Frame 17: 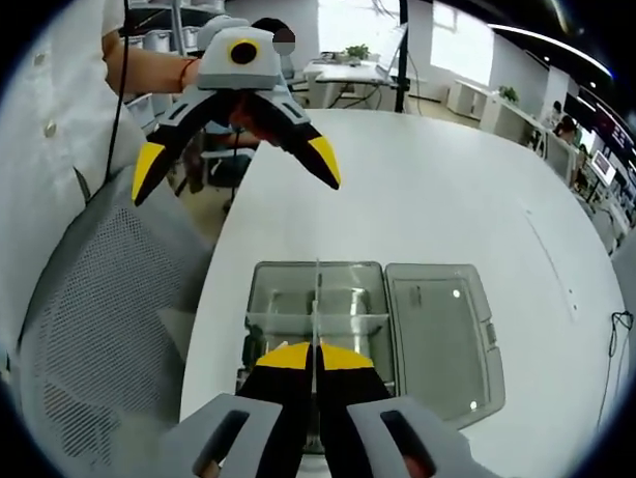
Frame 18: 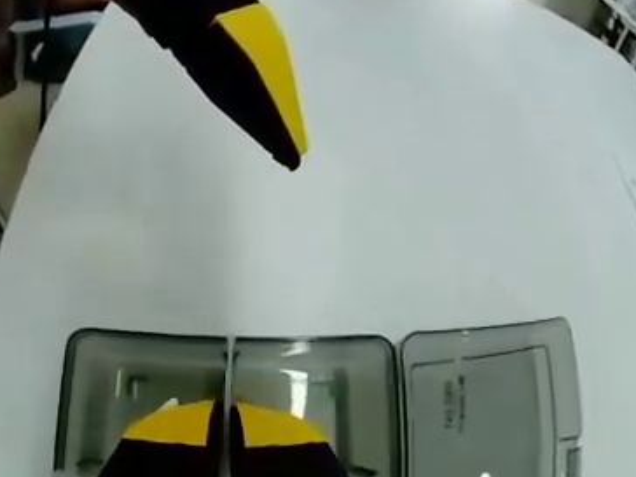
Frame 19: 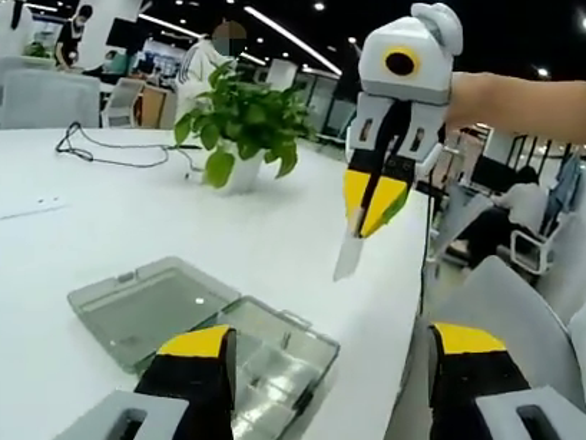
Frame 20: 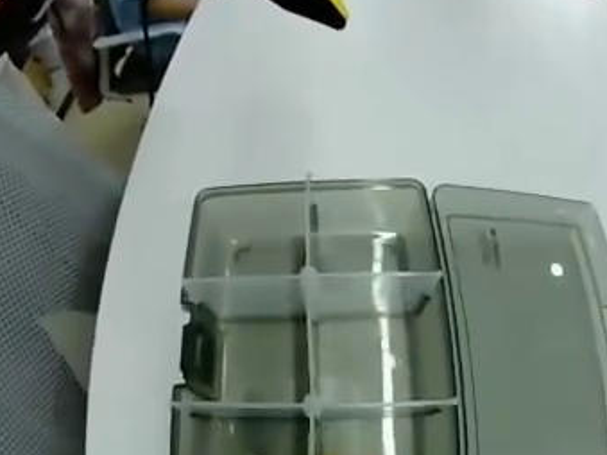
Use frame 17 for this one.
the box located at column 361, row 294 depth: 21.9 cm
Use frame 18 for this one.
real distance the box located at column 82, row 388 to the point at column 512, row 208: 27.0 cm
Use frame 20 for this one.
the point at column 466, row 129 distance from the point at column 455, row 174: 5.0 cm
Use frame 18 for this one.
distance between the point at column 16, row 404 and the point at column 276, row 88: 17.6 cm
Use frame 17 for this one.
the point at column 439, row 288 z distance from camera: 19.3 cm
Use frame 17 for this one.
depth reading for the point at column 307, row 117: 18.6 cm
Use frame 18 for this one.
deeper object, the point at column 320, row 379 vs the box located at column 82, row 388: the point at column 320, row 379
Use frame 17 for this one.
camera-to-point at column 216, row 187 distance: 102.5 cm
